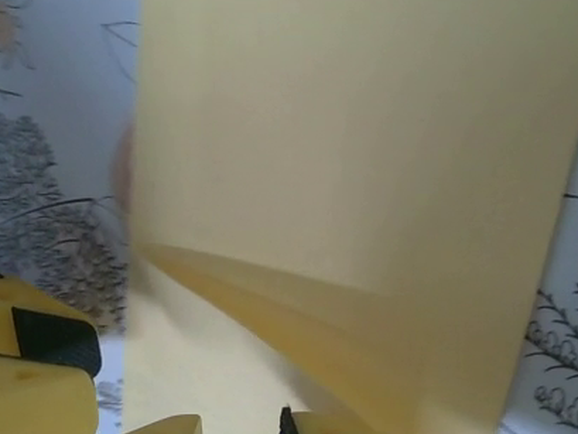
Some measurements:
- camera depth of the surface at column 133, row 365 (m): 0.151
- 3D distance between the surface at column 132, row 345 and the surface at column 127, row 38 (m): 0.082
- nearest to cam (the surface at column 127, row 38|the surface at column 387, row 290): surface at column 387, row 290
